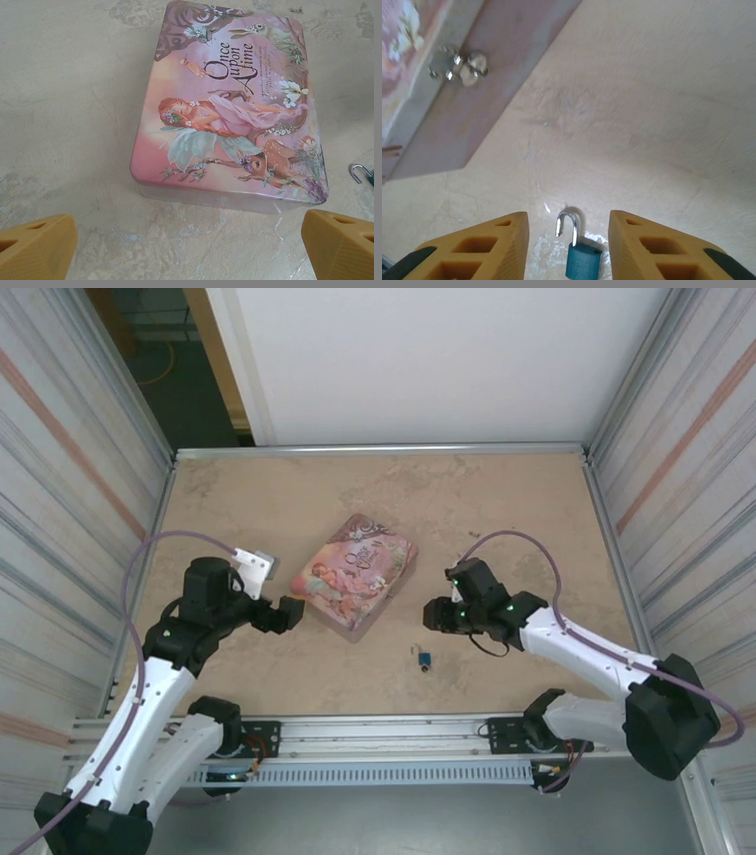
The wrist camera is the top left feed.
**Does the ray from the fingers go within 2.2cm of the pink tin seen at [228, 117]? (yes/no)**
No.

